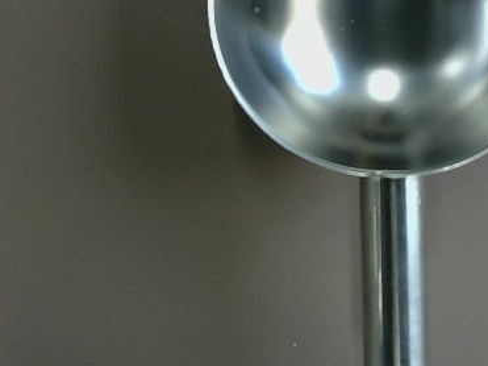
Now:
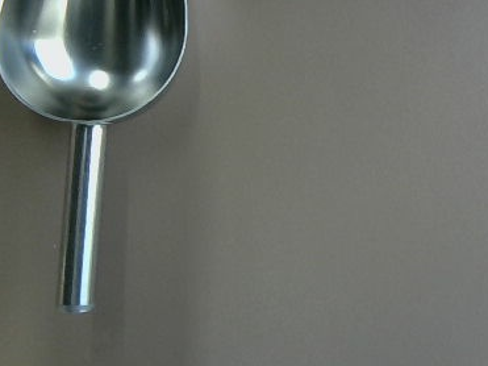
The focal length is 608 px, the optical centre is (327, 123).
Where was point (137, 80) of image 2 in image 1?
[442, 79]
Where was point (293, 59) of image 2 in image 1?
out of view
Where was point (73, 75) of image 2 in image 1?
[339, 83]
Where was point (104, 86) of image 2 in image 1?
[394, 93]
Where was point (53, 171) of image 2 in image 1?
[276, 233]
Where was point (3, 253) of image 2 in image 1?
[206, 365]
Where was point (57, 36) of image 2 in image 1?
[303, 12]
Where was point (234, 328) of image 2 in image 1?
out of view
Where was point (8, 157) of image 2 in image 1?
[202, 217]
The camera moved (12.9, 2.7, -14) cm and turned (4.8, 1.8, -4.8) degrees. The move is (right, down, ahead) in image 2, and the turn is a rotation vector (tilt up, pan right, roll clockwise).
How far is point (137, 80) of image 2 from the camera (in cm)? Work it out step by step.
Match in image 1: (442, 79)
Lens distortion: small
Without the rotation = (442, 79) rotated by (-4.8, -1.8, 4.8) degrees = (423, 139)
Parallax in x = 423 − 137 = 286 px
Pixels from centre = 423 − 327 = 96 px
Depth = (focal length × move right − pixels from centre × move ahead) ÷ parallax = (608 × 12.9 − 96 × (-14)) ÷ 286 = (7843.2 − (-1344)) ÷ 286 = 9187.2 ÷ 286 = 32.1 cm
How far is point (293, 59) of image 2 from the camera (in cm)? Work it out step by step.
Match in image 1: out of view, so can't triangulate
Estimated depth ≈ 34.9 cm
